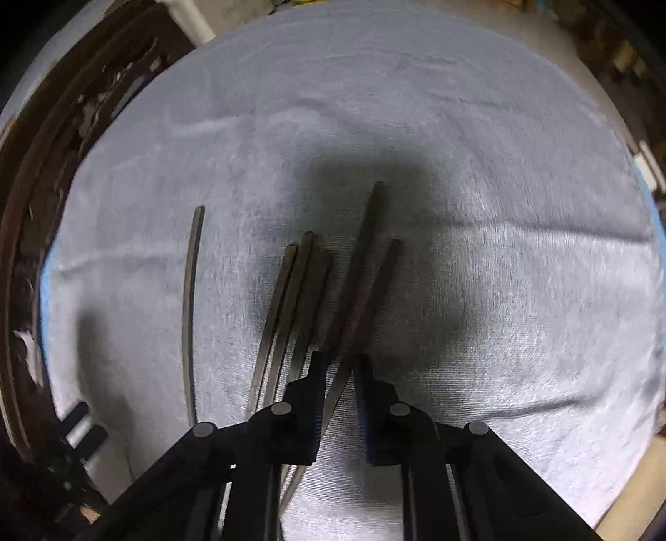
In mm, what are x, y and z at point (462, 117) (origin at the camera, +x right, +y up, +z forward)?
(80, 111, 120)

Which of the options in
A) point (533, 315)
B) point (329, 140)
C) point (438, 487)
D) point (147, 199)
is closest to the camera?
point (438, 487)

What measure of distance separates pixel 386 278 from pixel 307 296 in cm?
3.9

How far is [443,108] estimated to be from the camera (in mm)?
122

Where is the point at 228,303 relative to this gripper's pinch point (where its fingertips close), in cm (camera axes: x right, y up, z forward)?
(-6.0, 3.1, 0.2)

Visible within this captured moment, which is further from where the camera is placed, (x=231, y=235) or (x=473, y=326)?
(x=231, y=235)

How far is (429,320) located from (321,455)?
8.9 cm

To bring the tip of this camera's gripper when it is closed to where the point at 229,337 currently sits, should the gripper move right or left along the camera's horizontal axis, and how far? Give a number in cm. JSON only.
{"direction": "left", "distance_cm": 6.0}

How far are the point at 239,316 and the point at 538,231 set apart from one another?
173mm

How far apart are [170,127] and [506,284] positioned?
289 mm

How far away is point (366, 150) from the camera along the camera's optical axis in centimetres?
12.7

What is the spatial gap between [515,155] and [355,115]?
10.4 cm

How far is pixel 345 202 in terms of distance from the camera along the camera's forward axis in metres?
0.126

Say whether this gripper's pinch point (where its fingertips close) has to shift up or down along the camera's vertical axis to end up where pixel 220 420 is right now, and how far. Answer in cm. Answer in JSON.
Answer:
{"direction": "down", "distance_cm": 3.9}

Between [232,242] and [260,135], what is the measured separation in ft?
0.251

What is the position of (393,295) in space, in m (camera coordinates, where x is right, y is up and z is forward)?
(0.027, -0.001, 0.117)

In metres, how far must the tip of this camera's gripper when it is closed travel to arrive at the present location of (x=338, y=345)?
0.016

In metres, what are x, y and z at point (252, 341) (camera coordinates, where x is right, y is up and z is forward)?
(-0.044, -0.025, 0.127)

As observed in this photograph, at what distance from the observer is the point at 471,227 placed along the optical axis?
11.4 centimetres

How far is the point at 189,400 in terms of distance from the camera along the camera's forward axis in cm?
13.1

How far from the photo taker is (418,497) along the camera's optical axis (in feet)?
0.136

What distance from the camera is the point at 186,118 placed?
161mm

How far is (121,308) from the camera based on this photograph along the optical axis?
5.88 inches

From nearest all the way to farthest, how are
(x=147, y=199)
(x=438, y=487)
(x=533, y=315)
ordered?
1. (x=438, y=487)
2. (x=533, y=315)
3. (x=147, y=199)

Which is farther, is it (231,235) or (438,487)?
(231,235)

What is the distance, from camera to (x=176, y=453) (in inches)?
1.99
